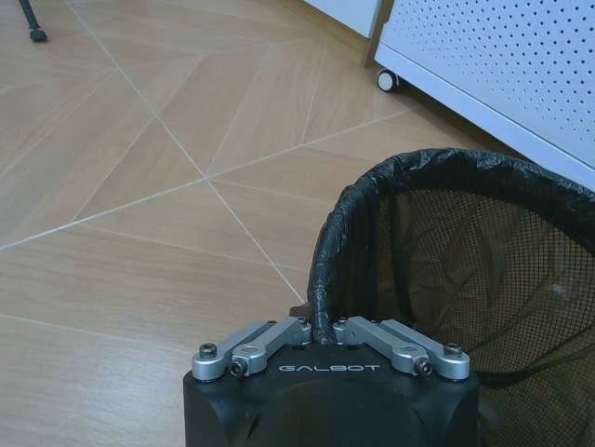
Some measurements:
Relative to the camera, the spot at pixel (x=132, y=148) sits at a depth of 622 mm.
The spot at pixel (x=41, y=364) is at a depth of 390 mm.
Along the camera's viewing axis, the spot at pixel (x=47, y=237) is 493 mm out.
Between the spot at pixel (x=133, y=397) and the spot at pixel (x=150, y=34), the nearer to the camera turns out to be the spot at pixel (x=133, y=397).
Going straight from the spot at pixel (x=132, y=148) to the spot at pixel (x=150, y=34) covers 449 mm.
